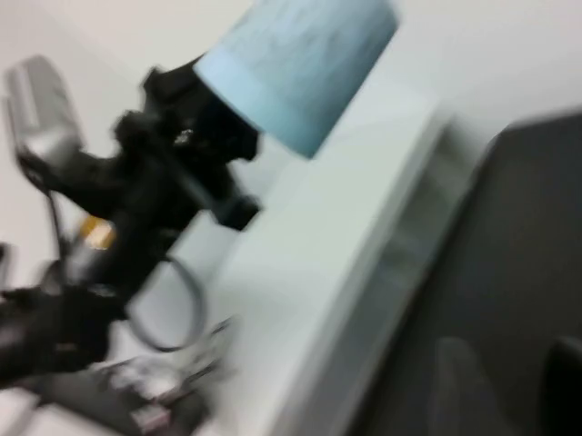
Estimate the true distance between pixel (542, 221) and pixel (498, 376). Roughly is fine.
177 mm

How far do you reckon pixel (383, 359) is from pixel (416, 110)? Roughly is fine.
423 mm

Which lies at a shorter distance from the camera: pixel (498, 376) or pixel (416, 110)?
pixel (498, 376)

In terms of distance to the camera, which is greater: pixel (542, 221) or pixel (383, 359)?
pixel (383, 359)

